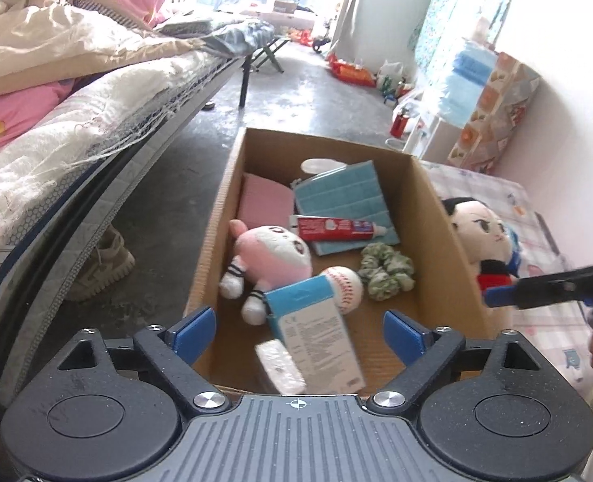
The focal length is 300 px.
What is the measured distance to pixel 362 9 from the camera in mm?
1963

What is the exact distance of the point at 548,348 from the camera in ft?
1.140

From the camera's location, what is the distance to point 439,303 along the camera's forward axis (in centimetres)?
33.0

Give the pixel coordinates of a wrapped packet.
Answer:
(281, 364)

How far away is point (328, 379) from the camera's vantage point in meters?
0.271

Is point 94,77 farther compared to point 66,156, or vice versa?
point 94,77

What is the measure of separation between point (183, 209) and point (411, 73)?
7.197ft

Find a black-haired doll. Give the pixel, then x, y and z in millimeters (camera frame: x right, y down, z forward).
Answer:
[480, 233], at (253, -11, 364)

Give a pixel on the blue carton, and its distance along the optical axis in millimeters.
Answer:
(315,330), 281 millimeters

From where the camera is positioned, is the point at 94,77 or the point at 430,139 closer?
the point at 94,77

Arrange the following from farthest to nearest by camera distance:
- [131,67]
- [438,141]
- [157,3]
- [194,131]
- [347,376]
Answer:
[194,131] → [438,141] → [157,3] → [131,67] → [347,376]

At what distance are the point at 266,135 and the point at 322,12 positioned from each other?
3565 millimetres

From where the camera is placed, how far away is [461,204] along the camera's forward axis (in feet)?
1.312

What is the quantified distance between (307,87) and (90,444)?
2.224 m

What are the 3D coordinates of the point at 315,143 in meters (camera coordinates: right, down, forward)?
(0.029, -0.146, 0.442)

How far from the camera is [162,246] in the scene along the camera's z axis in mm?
867

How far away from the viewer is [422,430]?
0.045 metres

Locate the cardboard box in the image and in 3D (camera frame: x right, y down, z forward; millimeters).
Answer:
[214,257], at (-73, 15, 265)

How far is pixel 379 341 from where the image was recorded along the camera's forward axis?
340mm

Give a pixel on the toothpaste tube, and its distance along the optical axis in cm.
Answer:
[339, 228], 42.2 cm

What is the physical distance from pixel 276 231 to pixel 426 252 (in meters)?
0.201

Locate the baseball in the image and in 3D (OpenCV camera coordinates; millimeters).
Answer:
[345,287], at (53, 50, 323)

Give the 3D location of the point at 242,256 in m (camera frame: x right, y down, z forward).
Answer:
(-0.057, 0.016, 0.317)
